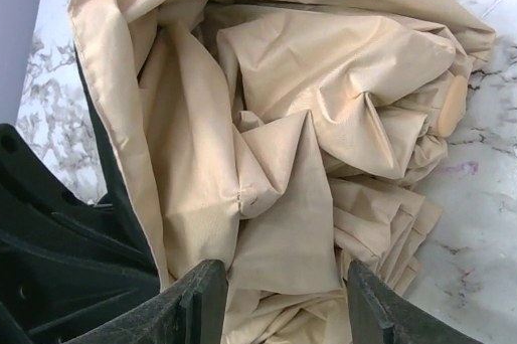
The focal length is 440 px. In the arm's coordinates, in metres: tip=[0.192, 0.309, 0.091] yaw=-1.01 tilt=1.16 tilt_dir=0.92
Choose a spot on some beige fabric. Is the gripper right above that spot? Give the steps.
Beige fabric: pixel (314, 38)
Where the gripper would land: (285, 272)
Error right in the image ≈ 0.019 m
Error up in the image ≈ 0.075 m
Image right, in the arm's axes = (cos(yaw), sin(yaw)) = (cos(-1.01), sin(-1.01)) = (0.532, -0.847)
Image up, in the arm's axes = (-sin(yaw), cos(yaw)) = (0.847, 0.532)
Move = error right * image right + error up * image up = 0.019 * (0.532, -0.847) + 0.075 * (0.847, 0.532) = (0.074, 0.024) m
Target = tip + move = (0.192, 0.309) + (0.074, 0.024) = (0.266, 0.333) m
Distance to move = sqrt(0.074^2 + 0.024^2) = 0.078 m
Lined up (within 0.02 m)? 0.078 >= 0.02, so no
